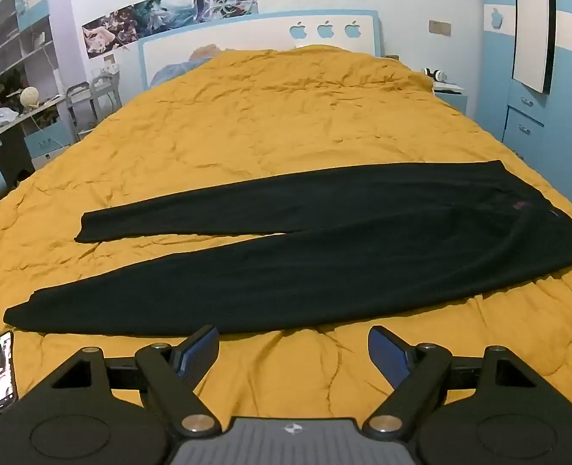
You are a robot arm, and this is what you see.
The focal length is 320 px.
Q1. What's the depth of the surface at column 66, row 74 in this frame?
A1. It's roughly 154 cm from the lens.

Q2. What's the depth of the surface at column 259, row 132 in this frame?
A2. It's roughly 84 cm from the lens.

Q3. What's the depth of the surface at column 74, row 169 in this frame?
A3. It's roughly 77 cm from the lens.

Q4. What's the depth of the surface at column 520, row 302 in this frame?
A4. It's roughly 28 cm from the lens.

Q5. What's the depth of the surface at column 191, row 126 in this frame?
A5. It's roughly 93 cm from the lens.

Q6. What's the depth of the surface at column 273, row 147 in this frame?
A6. It's roughly 75 cm from the lens.

